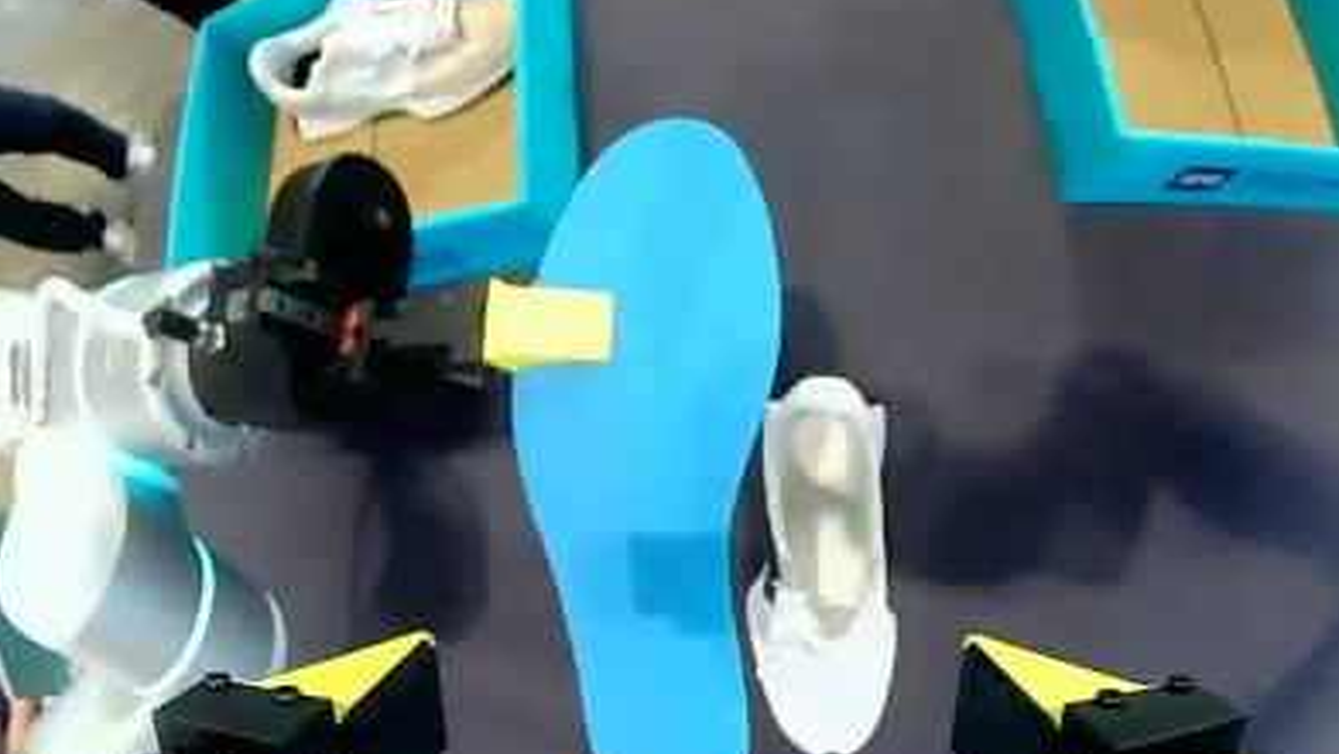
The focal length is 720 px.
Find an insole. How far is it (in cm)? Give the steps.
Position in the image: (635, 443)
Endpoints: (519, 459), (741, 476)
Apparent span = sqrt((741 - 519)**2 + (476 - 459)**2) = 223 px
Physical span ~ 7.4 cm
Distance from the camera = focal length * physical span / apparent span = 720 * 7.4 / 223 = 23.9 cm
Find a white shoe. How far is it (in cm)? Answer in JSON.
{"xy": [816, 615], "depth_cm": 45.1}
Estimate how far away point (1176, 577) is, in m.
0.506
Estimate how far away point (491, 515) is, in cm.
59.9
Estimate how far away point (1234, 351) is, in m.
0.511
